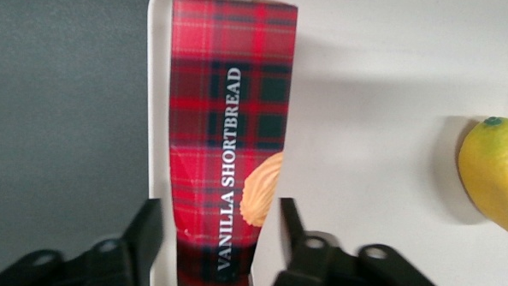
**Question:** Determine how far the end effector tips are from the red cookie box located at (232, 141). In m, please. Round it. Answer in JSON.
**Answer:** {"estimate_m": 0.07}

